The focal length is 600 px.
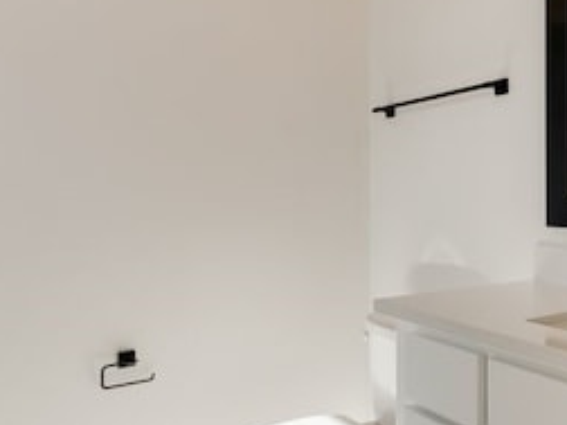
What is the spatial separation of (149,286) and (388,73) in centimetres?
107

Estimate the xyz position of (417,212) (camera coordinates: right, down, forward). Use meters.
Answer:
(0.47, 0.00, 1.98)

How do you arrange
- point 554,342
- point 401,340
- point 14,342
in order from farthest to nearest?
1. point 14,342
2. point 401,340
3. point 554,342

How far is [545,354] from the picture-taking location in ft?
2.82

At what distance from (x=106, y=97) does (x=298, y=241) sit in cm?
75

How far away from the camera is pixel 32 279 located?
182cm

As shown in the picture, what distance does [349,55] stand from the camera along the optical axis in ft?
7.22

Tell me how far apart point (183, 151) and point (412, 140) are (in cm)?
74

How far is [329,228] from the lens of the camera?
2.18 meters

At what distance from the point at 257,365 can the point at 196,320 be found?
0.27m

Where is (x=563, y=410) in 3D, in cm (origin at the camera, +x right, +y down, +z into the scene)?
(43, 30, 85)

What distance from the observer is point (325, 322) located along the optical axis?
219cm

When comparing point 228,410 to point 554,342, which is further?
point 228,410

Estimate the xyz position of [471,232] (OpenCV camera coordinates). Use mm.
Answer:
(581, 63, 1752)

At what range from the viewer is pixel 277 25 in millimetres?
2088

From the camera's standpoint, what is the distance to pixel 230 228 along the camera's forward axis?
6.68 ft

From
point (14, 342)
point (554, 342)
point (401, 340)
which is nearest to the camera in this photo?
point (554, 342)

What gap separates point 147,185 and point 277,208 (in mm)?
423

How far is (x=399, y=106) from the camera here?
6.64 feet

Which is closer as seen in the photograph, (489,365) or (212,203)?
(489,365)

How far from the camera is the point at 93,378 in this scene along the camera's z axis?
1897 millimetres

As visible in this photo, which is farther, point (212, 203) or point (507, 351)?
point (212, 203)

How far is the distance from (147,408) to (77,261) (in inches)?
19.3
